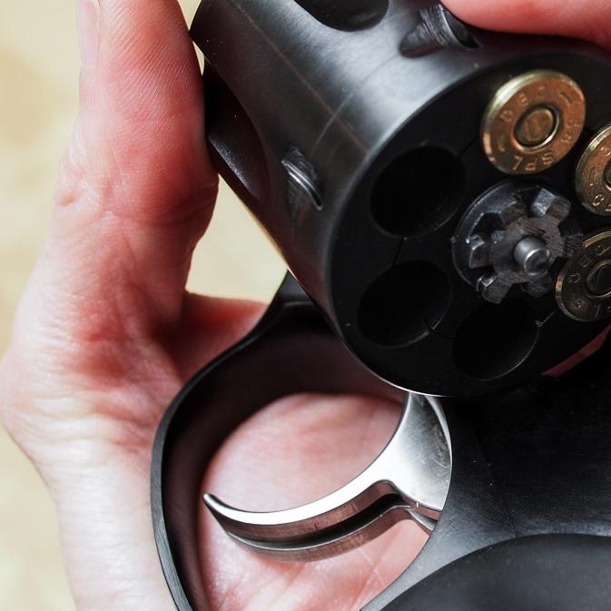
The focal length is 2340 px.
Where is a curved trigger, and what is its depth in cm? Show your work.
Pixel: (359, 497)
Edges: (242, 545), (449, 452)
Apparent span = sqrt((449 - 242)^2 + (545 - 452)^2) = 227 px
True span: about 2.4 cm
Distance from the camera = focal length * true span / apparent span = 2340 * 2.4 / 227 = 24.7 cm
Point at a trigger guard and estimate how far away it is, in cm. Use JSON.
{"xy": [205, 430], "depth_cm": 28.0}
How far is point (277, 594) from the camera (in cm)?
28.9
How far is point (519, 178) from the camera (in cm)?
22.3
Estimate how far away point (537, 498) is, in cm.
23.2
